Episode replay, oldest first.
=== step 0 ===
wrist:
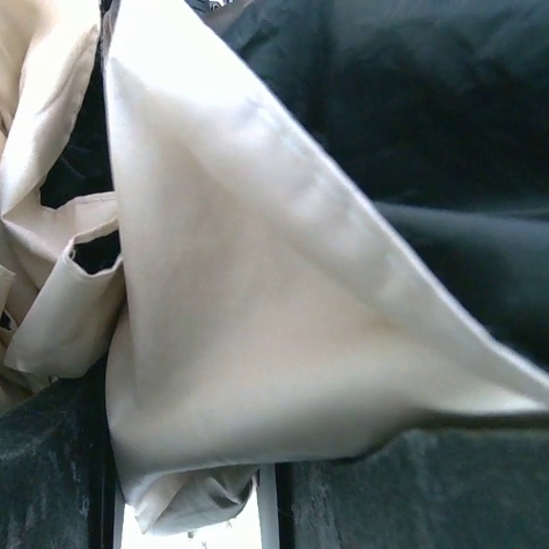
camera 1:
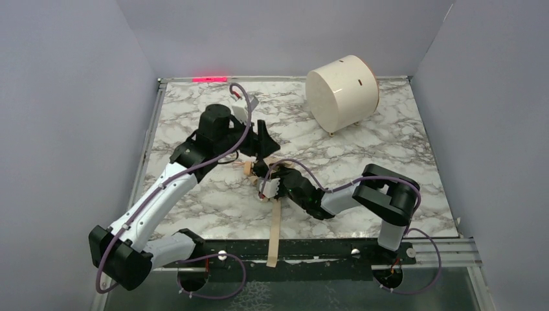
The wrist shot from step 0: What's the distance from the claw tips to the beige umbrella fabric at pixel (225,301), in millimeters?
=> 71 millimeters
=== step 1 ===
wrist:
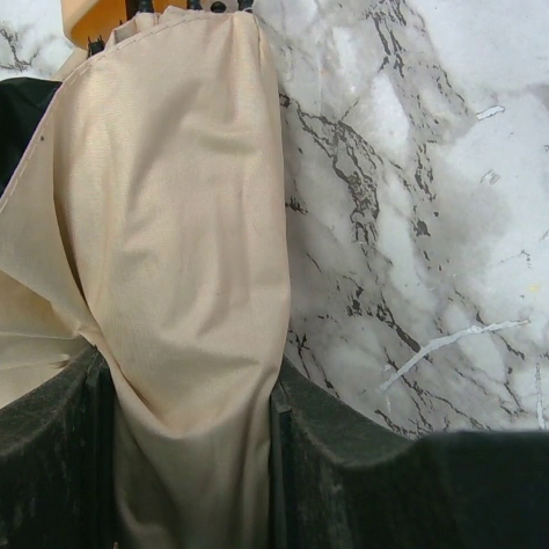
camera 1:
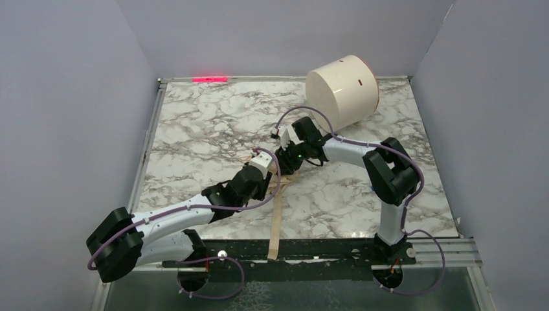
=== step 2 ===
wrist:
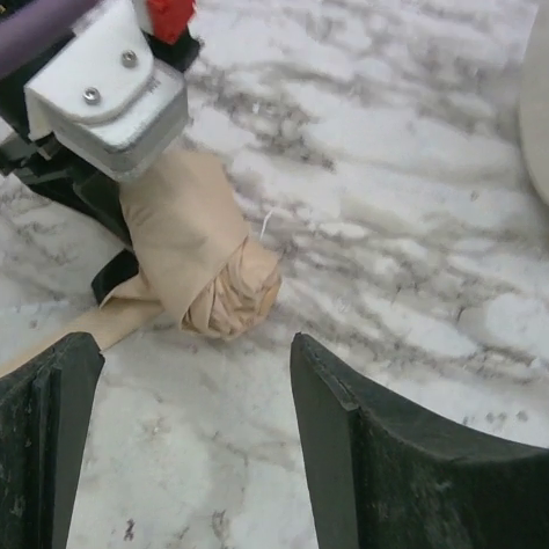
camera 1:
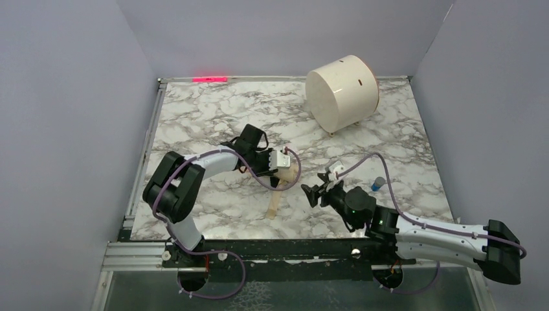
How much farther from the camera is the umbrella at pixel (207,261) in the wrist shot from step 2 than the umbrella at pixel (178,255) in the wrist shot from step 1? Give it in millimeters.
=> 172 millimeters
